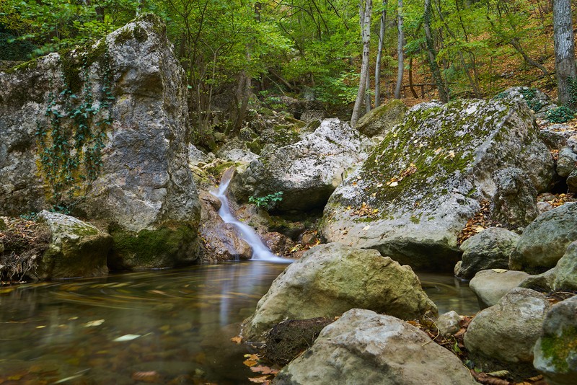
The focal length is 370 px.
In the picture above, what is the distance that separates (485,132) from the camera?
21.0 ft

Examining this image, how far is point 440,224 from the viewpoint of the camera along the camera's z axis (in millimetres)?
5555

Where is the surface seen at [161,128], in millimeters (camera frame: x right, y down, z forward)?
(-2414, -1211, 6965)

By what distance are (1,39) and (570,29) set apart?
61.8ft

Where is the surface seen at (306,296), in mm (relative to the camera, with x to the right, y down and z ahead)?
(145, 824, 2902)

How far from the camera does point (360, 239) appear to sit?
20.6 feet

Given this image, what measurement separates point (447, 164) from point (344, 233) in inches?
85.9

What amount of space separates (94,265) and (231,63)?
10497mm

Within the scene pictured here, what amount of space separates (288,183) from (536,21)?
1224 cm

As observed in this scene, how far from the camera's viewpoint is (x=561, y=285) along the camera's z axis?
86.9 inches

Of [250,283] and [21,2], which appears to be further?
[21,2]

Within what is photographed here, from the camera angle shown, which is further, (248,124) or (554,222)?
(248,124)

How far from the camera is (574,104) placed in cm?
1027

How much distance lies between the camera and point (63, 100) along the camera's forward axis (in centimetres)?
678

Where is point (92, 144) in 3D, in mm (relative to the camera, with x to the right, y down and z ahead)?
(-3616, -886, 6781)

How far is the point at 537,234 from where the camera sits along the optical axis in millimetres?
3330

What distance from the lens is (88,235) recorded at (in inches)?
222

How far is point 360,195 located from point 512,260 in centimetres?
390

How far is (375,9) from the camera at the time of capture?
15.7 m

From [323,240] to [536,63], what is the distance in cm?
1346

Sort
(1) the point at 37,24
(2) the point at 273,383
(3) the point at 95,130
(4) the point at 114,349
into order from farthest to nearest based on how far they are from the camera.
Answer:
(1) the point at 37,24
(3) the point at 95,130
(4) the point at 114,349
(2) the point at 273,383

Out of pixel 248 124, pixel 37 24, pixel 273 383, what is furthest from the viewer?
pixel 248 124

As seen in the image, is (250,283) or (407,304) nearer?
(407,304)
